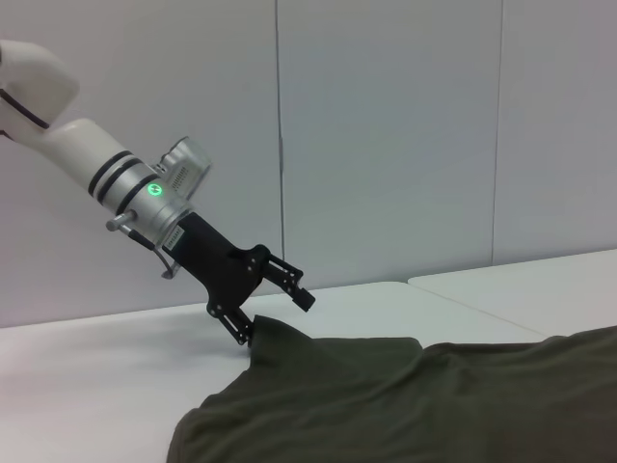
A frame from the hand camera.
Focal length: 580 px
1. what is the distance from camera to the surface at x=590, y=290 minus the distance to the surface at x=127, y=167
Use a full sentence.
From the camera, the surface at x=590, y=290 is more distant than the surface at x=127, y=167 by 27.5cm.
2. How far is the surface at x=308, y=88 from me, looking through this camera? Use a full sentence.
From the lens, the surface at x=308, y=88 is about 84.8cm away.
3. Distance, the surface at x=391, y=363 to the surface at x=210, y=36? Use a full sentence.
The real-world distance between the surface at x=391, y=363 and the surface at x=210, y=36 is approximately 48.8cm.
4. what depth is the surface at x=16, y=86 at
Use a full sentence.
The surface at x=16, y=86 sits 53.9cm from the camera.
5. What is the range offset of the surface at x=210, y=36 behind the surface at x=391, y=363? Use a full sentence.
Measured from the camera, the surface at x=210, y=36 sits behind the surface at x=391, y=363 by 21.0cm.
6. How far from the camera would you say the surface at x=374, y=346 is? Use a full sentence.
The range from the camera to the surface at x=374, y=346 is 61.7cm.
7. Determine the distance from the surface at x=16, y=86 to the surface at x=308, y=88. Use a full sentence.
The surface at x=16, y=86 and the surface at x=308, y=88 sit about 41.3cm from each other.
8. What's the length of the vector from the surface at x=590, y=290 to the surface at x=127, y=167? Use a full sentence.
The distance of the surface at x=590, y=290 from the surface at x=127, y=167 is about 66.3cm.
